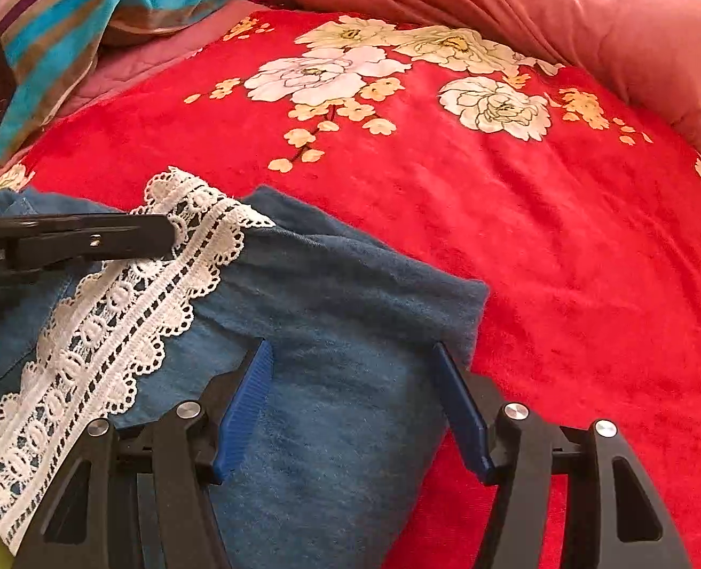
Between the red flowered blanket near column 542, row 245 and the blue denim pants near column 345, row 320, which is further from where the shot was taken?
red flowered blanket
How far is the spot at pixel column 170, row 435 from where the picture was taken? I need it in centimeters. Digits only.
6.3
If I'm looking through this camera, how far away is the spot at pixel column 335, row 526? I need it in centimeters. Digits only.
7.9
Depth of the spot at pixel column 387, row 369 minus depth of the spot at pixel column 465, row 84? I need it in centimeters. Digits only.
-14.7
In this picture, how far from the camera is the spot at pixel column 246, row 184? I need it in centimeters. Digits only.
18.3
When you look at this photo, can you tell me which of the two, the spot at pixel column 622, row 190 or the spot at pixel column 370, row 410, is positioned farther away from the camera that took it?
spot at pixel column 622, row 190
